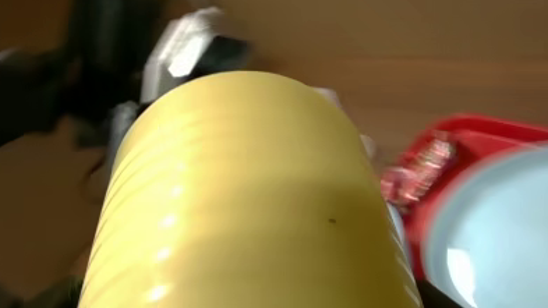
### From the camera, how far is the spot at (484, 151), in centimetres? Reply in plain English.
Looking through the camera, the spot at (484, 151) is about 48.3 cm away.

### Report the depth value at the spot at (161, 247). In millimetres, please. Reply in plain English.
In this image, the depth of the spot at (161, 247) is roughly 68 mm.

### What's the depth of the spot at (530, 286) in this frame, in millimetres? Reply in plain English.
In camera coordinates, the spot at (530, 286) has a depth of 367 mm.

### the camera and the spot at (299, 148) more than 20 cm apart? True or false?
False

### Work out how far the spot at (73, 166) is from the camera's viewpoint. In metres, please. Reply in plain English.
Looking through the camera, the spot at (73, 166) is about 0.912 m away.

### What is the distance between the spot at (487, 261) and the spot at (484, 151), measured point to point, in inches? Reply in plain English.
Measured point to point, the spot at (487, 261) and the spot at (484, 151) are 5.1 in apart.

